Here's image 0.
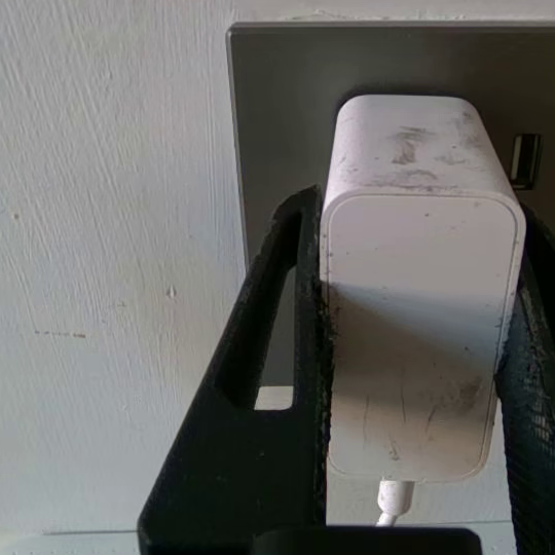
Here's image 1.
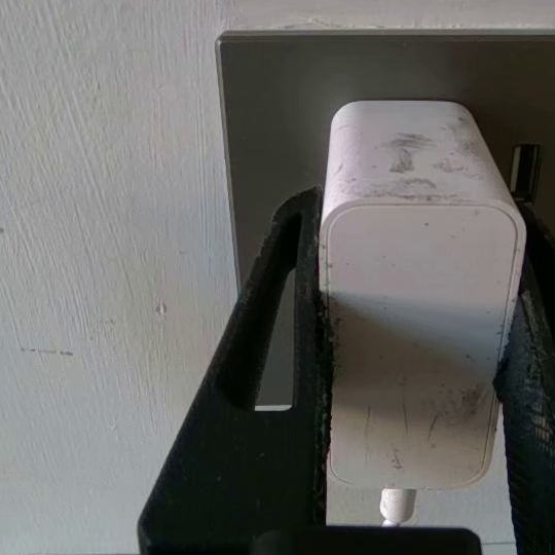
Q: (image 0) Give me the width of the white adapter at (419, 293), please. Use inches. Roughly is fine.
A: Around 1 inch across.
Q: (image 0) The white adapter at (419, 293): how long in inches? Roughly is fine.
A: About 3 inches.
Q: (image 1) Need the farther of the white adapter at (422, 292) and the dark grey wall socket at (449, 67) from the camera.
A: the dark grey wall socket
